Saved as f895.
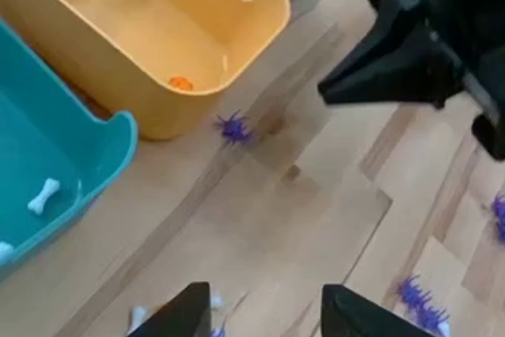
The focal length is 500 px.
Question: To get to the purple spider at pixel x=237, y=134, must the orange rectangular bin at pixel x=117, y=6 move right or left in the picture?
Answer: right

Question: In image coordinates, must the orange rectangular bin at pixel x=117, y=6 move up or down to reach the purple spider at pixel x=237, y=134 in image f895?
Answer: down

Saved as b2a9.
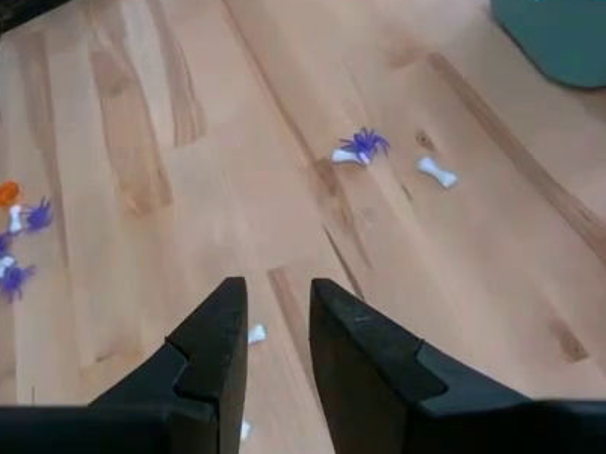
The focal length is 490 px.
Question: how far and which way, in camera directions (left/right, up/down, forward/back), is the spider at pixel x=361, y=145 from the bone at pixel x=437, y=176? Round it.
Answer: 4 cm to the left, 2 cm up, 3 cm forward

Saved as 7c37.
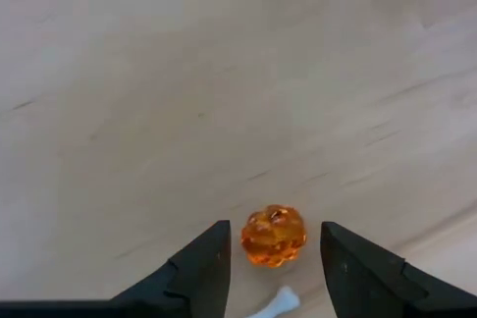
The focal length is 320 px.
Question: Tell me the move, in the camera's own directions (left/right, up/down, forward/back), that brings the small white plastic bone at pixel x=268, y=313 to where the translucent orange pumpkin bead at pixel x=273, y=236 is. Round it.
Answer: 0 cm to the right, 3 cm up, 2 cm back

